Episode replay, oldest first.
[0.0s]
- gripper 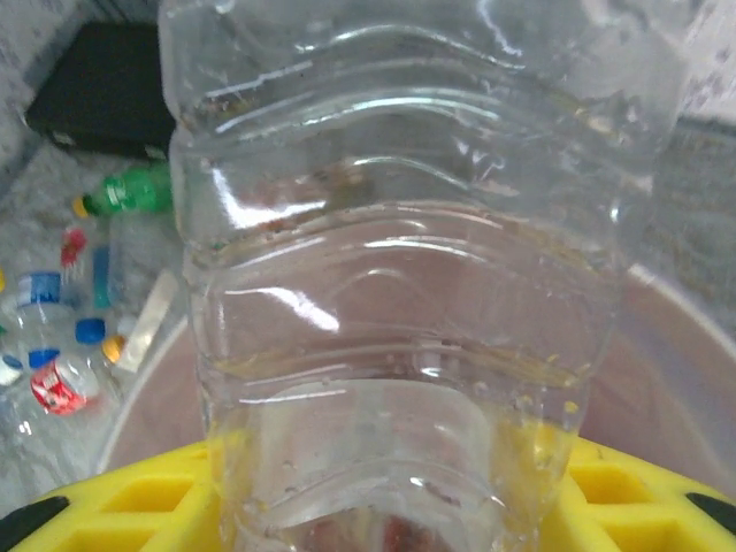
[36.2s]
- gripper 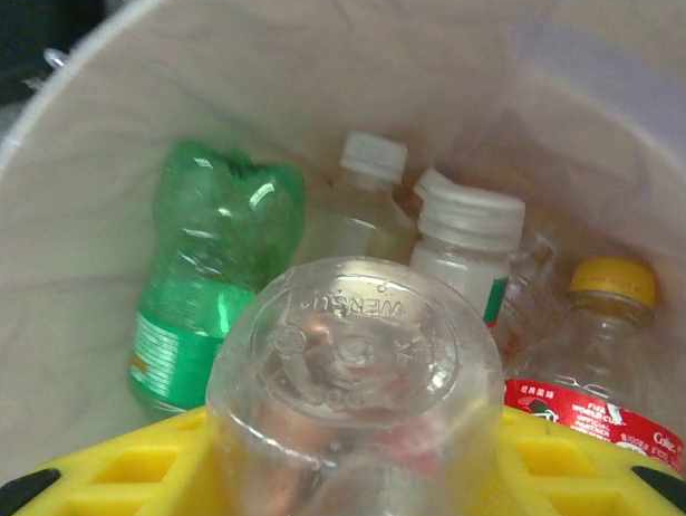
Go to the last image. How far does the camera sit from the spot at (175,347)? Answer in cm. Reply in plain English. Maybe 16.8 cm.
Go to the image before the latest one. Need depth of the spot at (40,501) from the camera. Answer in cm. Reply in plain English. Approximately 6.3 cm.
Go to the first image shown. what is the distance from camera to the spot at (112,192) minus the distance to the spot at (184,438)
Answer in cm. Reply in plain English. The spot at (112,192) sits 35.5 cm further back.
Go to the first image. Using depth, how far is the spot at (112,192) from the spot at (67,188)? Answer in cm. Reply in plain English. Somewhere around 16.6 cm.
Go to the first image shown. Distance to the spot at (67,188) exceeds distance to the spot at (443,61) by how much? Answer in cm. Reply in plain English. By about 45.1 cm.
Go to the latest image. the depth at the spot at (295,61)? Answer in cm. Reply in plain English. 15.6 cm or so.
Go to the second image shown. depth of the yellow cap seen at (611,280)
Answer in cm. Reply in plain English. Close to 17.2 cm.
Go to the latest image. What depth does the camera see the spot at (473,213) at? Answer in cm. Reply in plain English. Looks like 16.4 cm.
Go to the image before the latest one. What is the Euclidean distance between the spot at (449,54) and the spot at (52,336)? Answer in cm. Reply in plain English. They're about 58.9 cm apart.
